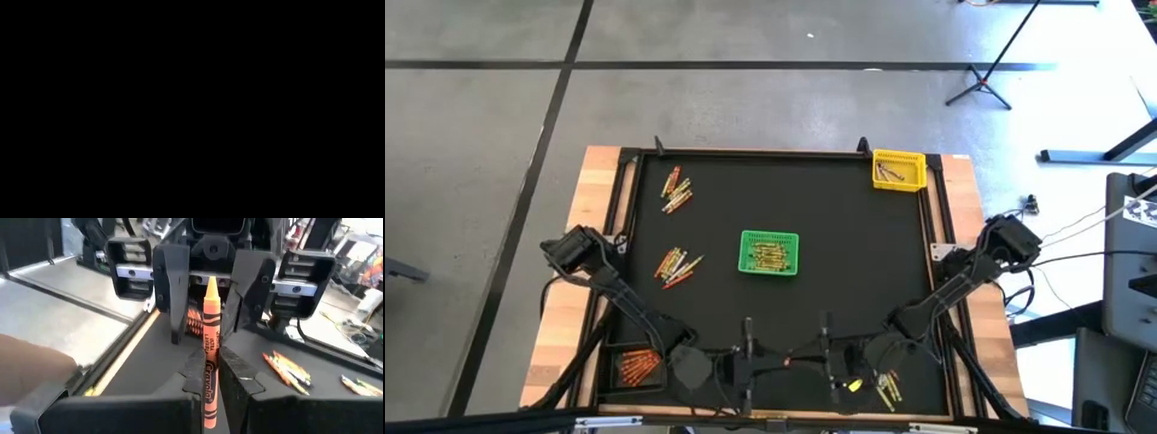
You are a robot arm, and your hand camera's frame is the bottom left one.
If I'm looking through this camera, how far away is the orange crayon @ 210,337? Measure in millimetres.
about 102 millimetres
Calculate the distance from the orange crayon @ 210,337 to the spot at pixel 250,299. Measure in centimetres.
about 6.7 centimetres
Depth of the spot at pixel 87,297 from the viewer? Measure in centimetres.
about 184.7 centimetres
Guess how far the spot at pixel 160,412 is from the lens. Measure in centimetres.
about 3.7 centimetres
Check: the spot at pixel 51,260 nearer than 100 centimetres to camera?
no
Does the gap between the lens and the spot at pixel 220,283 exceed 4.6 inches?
yes
